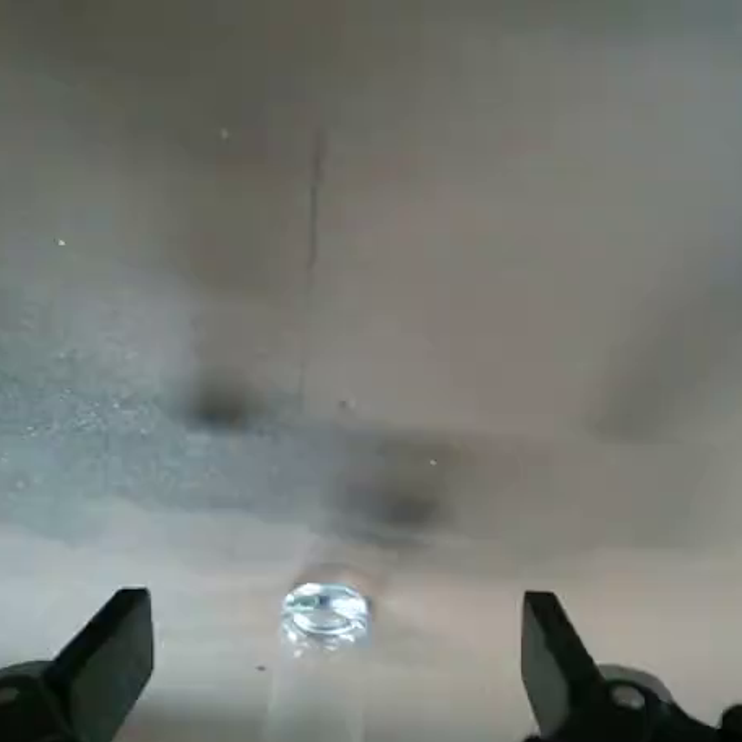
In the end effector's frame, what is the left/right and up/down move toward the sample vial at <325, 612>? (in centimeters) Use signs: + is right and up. [-0.8, -2.4]
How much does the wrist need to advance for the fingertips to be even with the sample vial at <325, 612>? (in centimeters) 4.1
